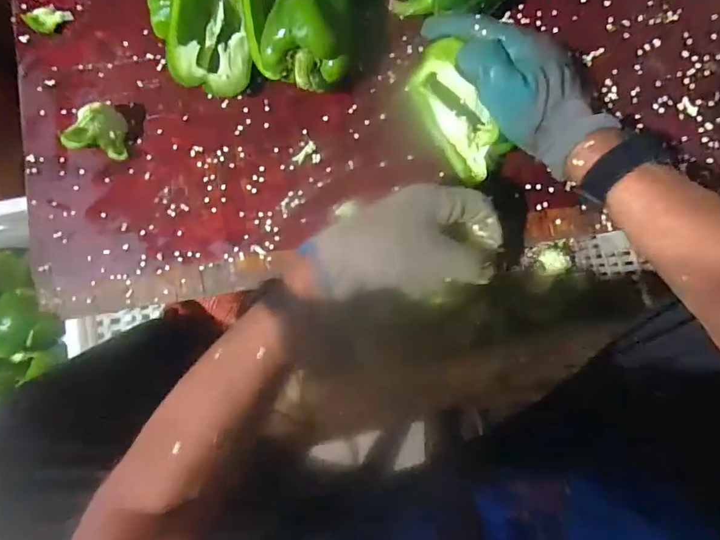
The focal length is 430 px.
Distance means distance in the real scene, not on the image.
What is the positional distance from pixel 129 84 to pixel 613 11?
464mm

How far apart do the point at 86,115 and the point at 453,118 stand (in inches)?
12.96

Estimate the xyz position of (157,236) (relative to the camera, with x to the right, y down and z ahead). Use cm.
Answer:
(-19.7, -3.3, 41.5)

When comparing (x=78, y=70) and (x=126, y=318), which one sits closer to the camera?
(x=78, y=70)

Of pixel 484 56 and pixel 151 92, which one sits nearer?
pixel 484 56

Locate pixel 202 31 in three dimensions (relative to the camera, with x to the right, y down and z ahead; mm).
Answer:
(-143, -216, 378)

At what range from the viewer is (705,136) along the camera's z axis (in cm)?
37.6

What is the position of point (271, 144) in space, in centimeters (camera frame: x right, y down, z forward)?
(-8.6, -12.2, 40.8)

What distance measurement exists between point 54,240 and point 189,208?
14.1cm

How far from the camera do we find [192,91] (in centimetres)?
41.1

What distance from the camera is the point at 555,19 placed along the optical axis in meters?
0.39

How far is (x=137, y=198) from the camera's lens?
1.356 ft

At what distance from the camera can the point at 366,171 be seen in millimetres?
402

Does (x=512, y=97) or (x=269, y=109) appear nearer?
(x=512, y=97)

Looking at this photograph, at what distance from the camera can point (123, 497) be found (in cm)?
25.3

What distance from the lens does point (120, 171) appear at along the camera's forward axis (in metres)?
0.42

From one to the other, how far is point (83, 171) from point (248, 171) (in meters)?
0.17

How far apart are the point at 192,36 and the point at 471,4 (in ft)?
0.80

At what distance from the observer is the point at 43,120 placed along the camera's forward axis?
428mm

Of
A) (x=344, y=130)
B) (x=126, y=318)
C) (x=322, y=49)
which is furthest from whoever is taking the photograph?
(x=126, y=318)

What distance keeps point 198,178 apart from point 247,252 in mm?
88

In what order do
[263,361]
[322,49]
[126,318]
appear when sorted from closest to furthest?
[263,361], [322,49], [126,318]

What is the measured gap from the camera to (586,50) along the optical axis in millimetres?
382
